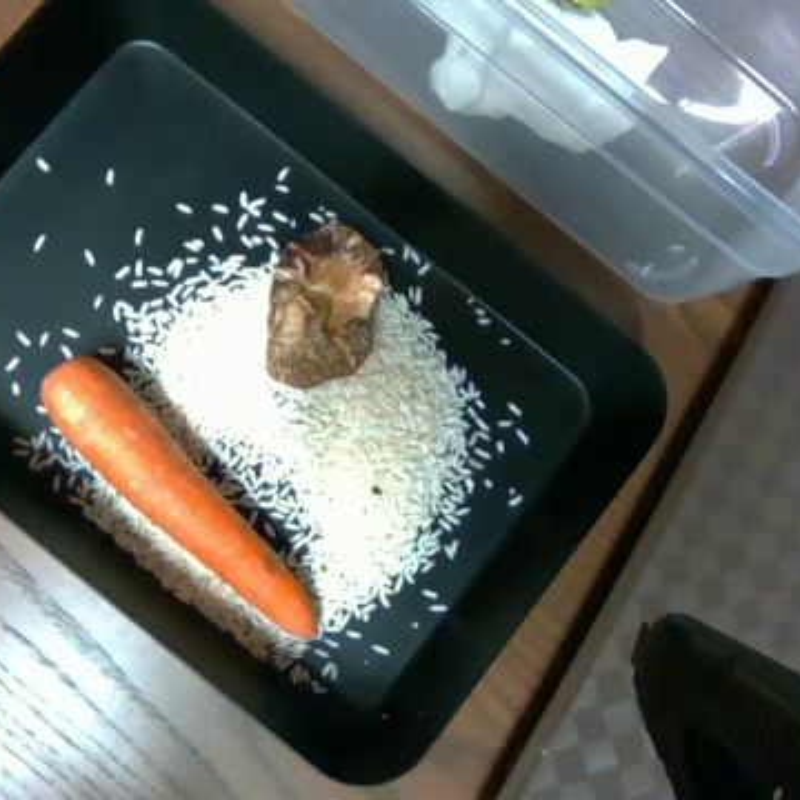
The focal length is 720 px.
L/R offset from the fingertips to the carrot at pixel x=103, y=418:
Left 2.7 inches.
the black tray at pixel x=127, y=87 distance from fingertips:
10.5 inches.
TCP advance needed to reach the carrot:
6.0 inches.
